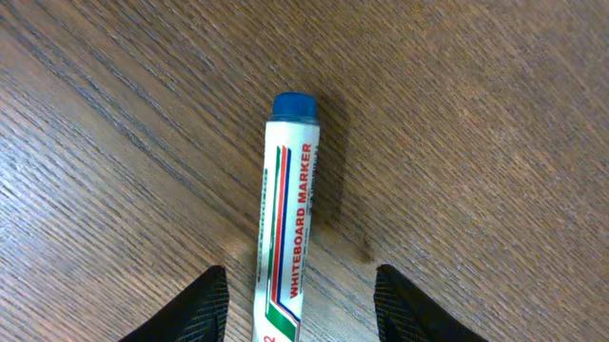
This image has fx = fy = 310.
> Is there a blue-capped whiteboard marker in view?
Yes.
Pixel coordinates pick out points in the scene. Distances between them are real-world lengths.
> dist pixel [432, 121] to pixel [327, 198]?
It comes to 4.5 cm.
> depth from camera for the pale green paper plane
I don't see the pale green paper plane anywhere in the frame.
